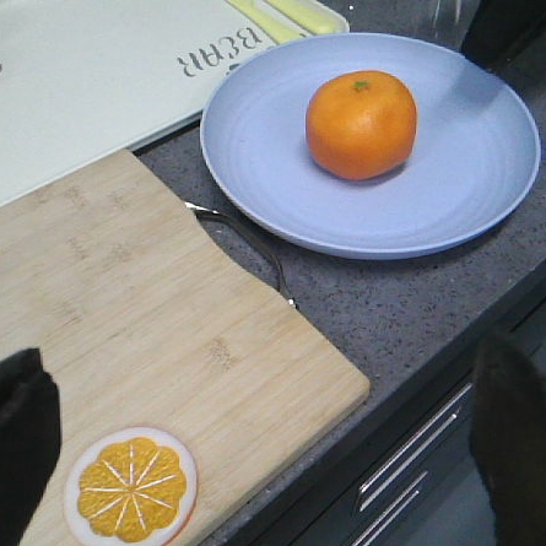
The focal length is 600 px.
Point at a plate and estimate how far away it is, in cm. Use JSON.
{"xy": [464, 160], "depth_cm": 41.8}
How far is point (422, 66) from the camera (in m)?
0.464
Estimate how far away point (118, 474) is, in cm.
27.2
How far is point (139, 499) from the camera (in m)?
0.265
